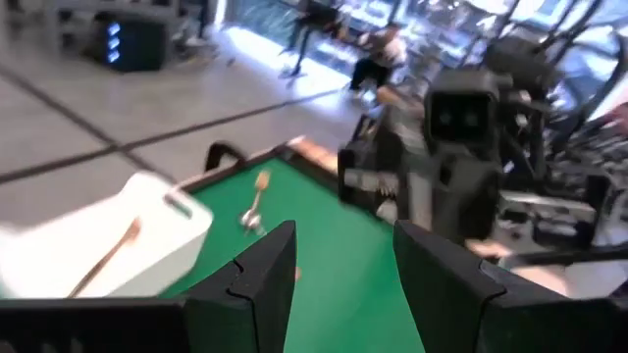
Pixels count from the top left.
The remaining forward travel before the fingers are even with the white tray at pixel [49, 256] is 22 centimetres.
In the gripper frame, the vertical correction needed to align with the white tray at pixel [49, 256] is 15 centimetres down.
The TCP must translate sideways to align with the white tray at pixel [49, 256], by 32 centimetres left.
